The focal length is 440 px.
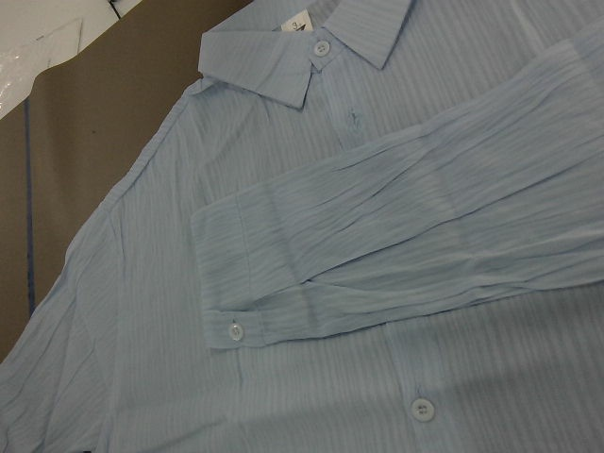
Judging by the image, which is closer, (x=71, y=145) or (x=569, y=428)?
(x=569, y=428)

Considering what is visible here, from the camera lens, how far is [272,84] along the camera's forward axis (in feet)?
1.144

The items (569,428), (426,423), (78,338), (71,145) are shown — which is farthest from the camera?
(71,145)

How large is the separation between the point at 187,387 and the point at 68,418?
0.494 ft

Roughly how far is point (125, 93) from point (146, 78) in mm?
31

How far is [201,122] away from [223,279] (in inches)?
5.63

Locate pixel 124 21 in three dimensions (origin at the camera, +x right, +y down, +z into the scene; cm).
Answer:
(-19.5, -22.2, 47.4)

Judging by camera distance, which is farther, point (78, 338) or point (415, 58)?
point (78, 338)

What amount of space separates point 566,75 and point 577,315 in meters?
0.132

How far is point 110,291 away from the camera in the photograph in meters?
0.400

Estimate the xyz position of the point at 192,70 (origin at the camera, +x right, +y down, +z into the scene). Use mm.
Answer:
(-102, -143, 403)

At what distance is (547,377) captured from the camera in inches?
8.64

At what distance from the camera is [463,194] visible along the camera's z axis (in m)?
0.258

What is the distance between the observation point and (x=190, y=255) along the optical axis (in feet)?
1.180

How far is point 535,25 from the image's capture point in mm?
258

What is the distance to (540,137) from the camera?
9.60 inches

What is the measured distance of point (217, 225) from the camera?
350 mm

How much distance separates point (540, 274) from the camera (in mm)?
229

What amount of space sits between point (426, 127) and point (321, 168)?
0.252 ft

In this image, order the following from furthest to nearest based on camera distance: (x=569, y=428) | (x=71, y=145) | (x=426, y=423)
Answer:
(x=71, y=145), (x=426, y=423), (x=569, y=428)

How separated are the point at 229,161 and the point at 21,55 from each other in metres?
0.697

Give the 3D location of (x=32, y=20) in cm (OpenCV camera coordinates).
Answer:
(-50.7, -38.4, 81.3)

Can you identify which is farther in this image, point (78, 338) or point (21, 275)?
point (21, 275)
